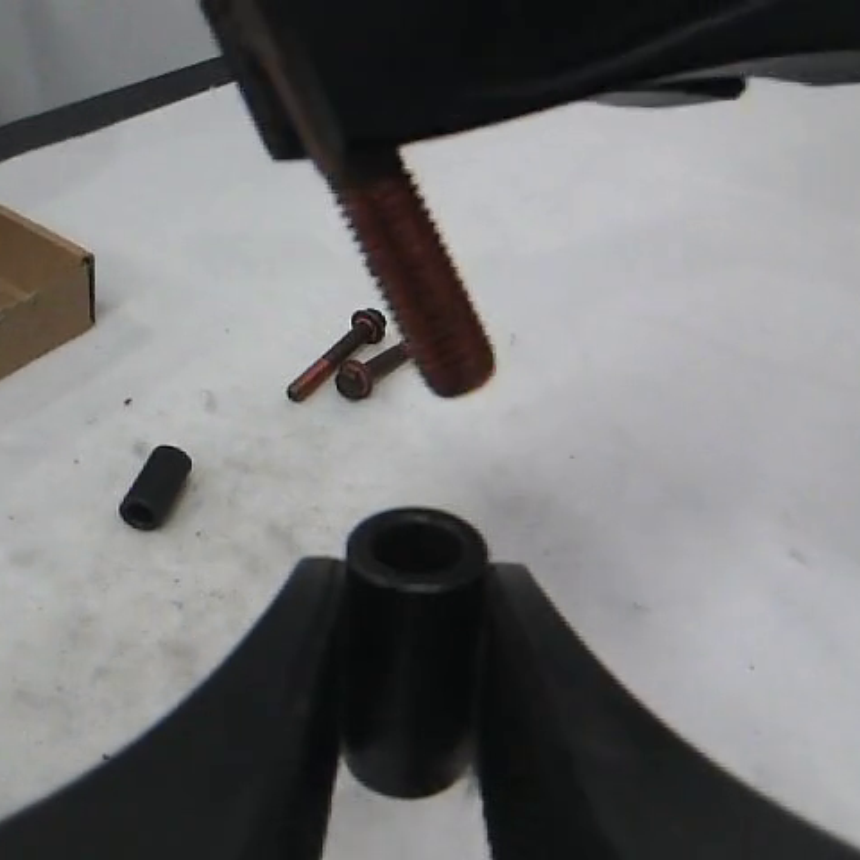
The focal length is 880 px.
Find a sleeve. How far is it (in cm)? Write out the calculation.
Location: (409, 672)
Edge pixels: (409, 798), (419, 508)
Size in the image = √((419 − 409)² + (798 − 508)²) = 290 px
Real size ≈ 3.6 cm
Depth = focal length × real size ÷ size in the image = 880 × 3.6 ÷ 290 = 10.9 cm
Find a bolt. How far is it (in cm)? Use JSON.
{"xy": [423, 296], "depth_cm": 9.4}
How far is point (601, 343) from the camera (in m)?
0.493
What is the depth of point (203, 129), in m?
0.652
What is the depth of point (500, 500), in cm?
38.7
